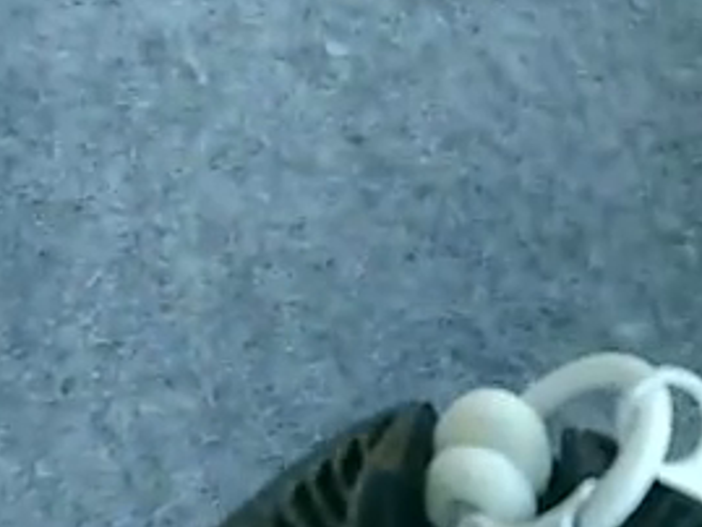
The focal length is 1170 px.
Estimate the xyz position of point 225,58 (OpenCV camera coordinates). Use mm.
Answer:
(-29, -49, 287)

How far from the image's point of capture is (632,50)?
0.296 metres

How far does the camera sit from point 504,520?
0.114 m

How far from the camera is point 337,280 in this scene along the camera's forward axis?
0.830 ft

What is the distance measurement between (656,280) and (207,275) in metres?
0.096

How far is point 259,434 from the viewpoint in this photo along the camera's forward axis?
0.233m

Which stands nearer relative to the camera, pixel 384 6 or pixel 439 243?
pixel 439 243

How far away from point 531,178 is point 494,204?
0.012 metres

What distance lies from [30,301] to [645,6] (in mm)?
169

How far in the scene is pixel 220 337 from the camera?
0.802ft

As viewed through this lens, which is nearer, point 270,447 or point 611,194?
point 270,447

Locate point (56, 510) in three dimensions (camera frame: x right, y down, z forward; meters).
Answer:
(-0.051, 0.044, 0.224)

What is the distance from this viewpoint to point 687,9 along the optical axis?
1.003 ft

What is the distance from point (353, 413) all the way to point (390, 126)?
75mm

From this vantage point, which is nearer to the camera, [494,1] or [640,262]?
[640,262]

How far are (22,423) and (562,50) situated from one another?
153 millimetres

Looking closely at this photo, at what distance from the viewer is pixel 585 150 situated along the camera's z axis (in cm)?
27.6

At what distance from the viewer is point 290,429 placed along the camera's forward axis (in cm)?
23.4

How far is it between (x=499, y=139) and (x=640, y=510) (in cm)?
17.6

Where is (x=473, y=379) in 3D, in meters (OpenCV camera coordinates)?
(0.025, 0.024, 0.241)

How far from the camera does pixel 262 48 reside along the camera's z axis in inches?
11.40
